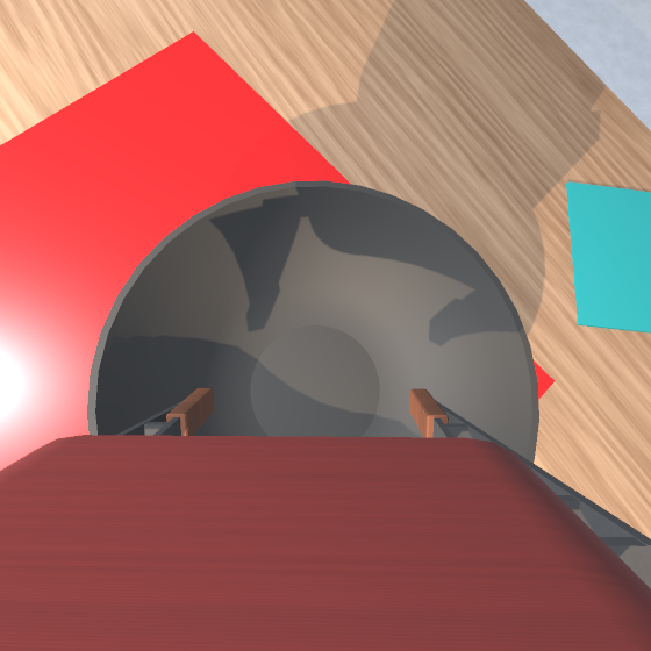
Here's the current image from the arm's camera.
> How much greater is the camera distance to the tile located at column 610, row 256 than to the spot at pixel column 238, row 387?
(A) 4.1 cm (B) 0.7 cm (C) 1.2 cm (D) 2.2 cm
A
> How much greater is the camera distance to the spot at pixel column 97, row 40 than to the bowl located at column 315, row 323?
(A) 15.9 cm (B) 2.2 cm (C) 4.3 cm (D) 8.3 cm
C
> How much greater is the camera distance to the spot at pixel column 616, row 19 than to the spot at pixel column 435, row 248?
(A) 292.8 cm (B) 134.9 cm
B
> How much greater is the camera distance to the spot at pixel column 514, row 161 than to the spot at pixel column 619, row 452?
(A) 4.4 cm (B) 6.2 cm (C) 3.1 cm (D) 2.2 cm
A
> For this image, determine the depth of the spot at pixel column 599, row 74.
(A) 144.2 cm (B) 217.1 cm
A
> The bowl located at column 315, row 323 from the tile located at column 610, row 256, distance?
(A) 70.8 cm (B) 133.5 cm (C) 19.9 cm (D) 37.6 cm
C
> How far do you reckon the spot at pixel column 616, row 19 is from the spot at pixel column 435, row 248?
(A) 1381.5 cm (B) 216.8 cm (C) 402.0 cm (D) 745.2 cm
B
